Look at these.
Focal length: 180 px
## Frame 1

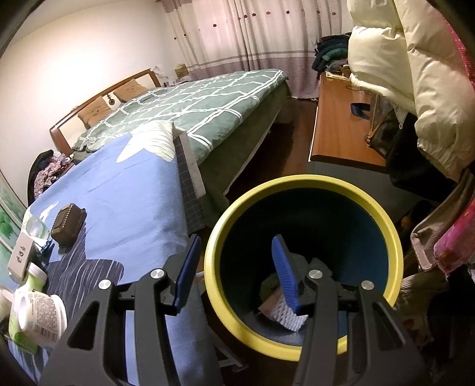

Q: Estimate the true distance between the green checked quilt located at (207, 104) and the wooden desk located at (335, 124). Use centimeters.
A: 79.0 centimetres
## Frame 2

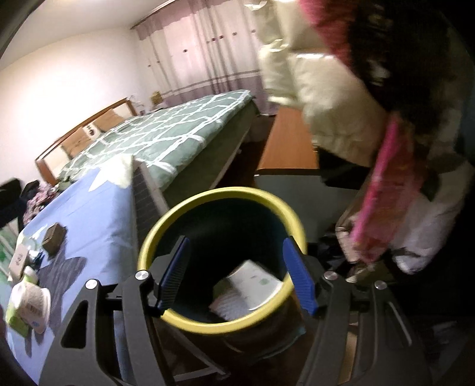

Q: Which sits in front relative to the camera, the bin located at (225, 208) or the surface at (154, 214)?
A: The bin located at (225, 208)
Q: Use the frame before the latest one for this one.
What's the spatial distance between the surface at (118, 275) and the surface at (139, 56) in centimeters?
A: 339.6 centimetres
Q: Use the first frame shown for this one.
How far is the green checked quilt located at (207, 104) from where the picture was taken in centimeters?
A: 105.4 centimetres
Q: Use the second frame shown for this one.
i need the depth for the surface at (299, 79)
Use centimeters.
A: 16.7 centimetres
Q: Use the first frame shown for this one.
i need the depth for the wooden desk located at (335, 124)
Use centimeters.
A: 59.5 centimetres
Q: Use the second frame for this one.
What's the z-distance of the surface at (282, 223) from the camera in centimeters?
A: 25.6 centimetres
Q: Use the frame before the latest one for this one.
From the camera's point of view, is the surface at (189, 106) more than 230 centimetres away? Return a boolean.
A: False
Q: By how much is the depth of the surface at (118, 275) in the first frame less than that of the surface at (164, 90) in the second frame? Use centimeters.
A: 275.7 centimetres
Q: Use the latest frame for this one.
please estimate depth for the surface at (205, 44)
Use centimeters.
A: 219.3 centimetres
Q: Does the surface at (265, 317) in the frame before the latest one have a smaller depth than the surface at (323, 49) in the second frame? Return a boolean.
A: False
